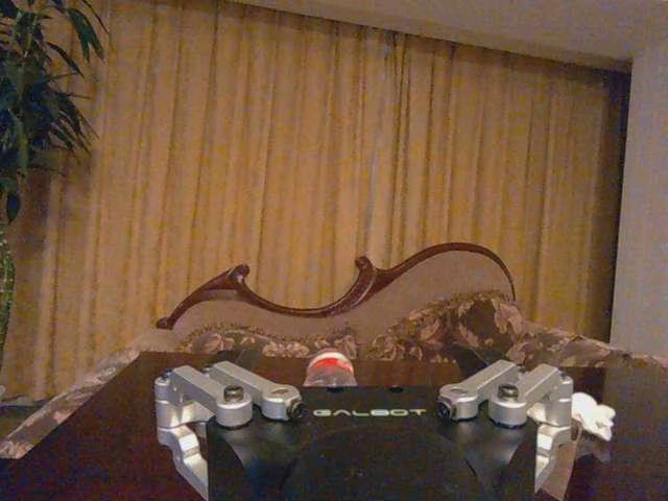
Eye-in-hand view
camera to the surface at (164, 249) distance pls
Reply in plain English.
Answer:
The camera is 2.29 m from the surface at (164, 249).
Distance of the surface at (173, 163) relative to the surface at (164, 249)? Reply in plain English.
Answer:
Just about 0.48 m.
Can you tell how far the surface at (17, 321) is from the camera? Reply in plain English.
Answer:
2.13 m from the camera.
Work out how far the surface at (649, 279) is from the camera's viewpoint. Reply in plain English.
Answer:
2.15 m from the camera.
